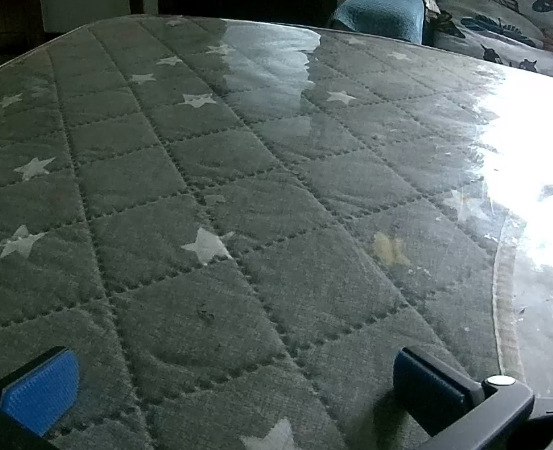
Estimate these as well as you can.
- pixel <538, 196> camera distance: 271 mm
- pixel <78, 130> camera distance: 316 mm
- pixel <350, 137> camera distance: 313 mm
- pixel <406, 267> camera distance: 215 mm
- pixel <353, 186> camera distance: 267 mm
